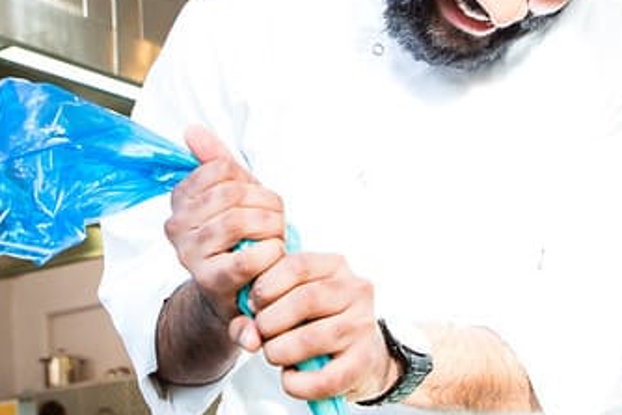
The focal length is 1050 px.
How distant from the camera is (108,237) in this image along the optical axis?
1.09 m

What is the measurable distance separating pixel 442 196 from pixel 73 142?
59cm

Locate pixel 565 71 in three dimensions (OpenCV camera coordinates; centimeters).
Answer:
(29, -16, 119)

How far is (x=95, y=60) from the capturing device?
238cm

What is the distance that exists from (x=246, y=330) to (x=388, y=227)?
495 mm

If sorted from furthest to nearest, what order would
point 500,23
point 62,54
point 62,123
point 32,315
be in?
1. point 32,315
2. point 62,54
3. point 500,23
4. point 62,123

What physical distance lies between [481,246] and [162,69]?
1.44ft

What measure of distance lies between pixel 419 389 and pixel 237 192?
0.30m

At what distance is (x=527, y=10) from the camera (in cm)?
113

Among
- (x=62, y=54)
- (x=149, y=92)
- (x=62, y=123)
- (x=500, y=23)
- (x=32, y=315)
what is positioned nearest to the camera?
(x=62, y=123)

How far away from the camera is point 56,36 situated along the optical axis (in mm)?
2289

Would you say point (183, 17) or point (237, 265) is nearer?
point (237, 265)

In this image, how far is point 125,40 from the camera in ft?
8.16

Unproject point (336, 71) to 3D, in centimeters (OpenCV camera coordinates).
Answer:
(3, -16, 121)

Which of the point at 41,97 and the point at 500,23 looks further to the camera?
the point at 500,23

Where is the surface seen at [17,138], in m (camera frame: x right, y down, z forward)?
(-0.17, -0.04, 0.64)

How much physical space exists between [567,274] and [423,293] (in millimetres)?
161

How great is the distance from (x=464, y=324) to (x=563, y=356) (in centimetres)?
14

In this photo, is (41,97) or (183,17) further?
(183,17)

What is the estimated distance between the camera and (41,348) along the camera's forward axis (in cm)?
787

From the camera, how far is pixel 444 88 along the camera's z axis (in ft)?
3.93

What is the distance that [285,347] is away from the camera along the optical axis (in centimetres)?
65

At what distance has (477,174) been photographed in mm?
1161
